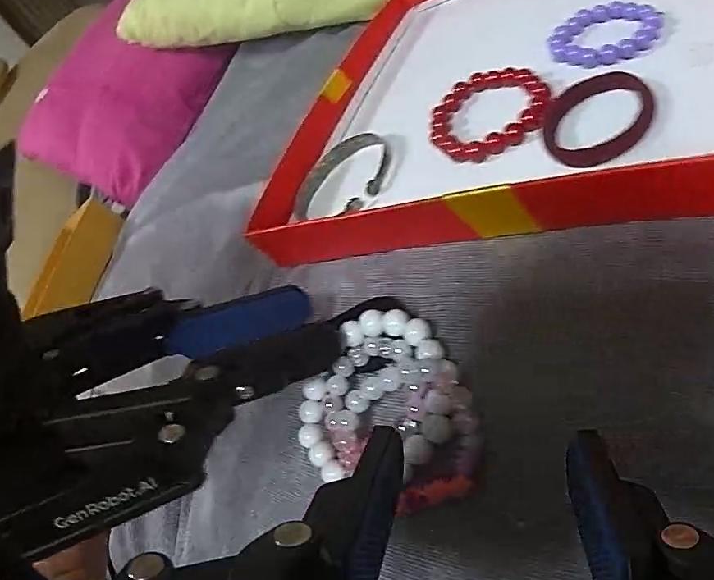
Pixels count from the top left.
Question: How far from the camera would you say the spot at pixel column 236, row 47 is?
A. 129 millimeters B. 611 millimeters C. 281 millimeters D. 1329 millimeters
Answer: B. 611 millimeters

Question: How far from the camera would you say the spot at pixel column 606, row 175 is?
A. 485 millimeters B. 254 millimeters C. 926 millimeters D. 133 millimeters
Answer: D. 133 millimeters

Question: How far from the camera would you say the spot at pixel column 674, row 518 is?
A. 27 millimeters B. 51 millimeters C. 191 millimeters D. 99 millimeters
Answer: D. 99 millimeters

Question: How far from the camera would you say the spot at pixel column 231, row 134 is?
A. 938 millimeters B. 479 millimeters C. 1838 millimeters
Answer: B. 479 millimeters

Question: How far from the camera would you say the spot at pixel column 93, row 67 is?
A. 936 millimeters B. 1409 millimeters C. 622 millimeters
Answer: C. 622 millimeters

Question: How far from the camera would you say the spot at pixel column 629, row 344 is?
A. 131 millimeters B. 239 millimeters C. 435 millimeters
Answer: A. 131 millimeters

